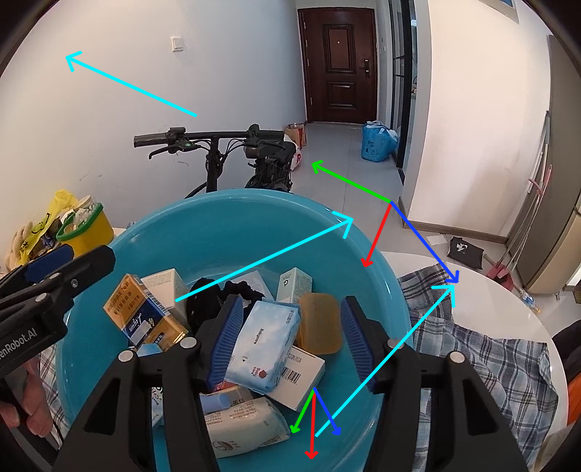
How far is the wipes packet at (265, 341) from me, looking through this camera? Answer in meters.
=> 0.16 meters
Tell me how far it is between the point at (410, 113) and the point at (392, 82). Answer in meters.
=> 0.72 meters
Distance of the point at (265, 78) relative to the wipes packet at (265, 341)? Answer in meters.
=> 2.32 meters
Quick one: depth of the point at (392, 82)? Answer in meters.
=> 1.92 meters
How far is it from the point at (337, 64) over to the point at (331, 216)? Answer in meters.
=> 3.80 meters
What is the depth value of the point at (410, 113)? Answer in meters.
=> 1.64 meters
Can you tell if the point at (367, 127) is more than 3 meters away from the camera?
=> No
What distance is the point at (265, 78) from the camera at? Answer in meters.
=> 1.75 meters
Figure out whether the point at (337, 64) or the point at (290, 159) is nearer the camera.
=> The point at (290, 159)
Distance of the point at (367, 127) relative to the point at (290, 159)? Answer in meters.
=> 1.37 meters
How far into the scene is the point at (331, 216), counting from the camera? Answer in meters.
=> 0.22 meters
